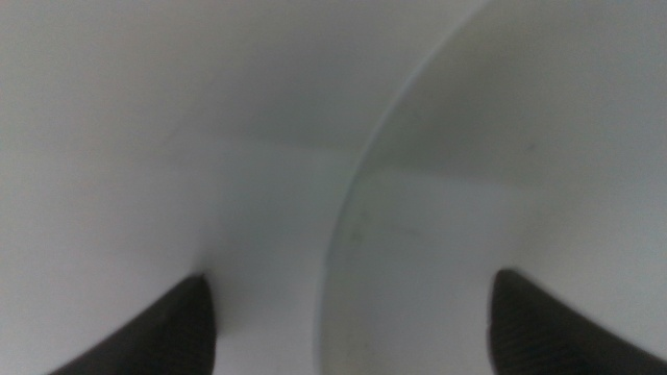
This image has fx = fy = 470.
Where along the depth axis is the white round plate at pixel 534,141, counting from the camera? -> 0.125 metres
